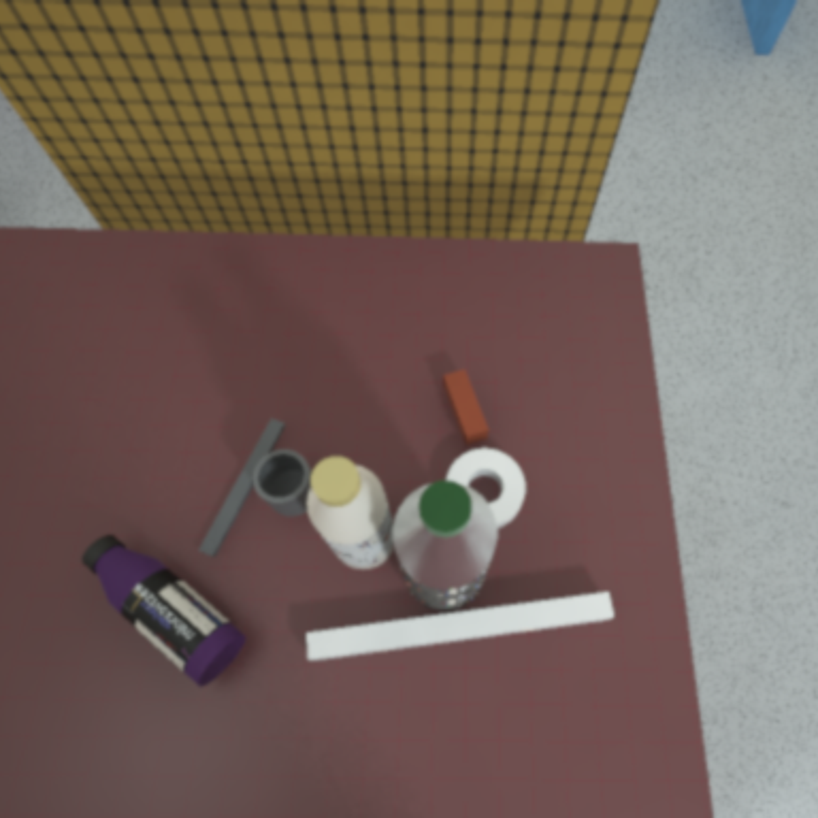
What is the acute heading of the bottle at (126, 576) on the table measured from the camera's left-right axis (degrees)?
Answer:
39
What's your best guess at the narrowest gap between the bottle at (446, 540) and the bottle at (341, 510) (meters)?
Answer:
0.014
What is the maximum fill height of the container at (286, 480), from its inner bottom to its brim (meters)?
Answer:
0.039
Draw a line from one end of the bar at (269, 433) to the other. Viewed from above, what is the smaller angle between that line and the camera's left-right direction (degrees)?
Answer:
67
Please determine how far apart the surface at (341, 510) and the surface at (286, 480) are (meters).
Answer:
0.169
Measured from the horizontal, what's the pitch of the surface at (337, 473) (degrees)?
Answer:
0
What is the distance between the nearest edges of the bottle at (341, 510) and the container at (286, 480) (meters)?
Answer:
0.028
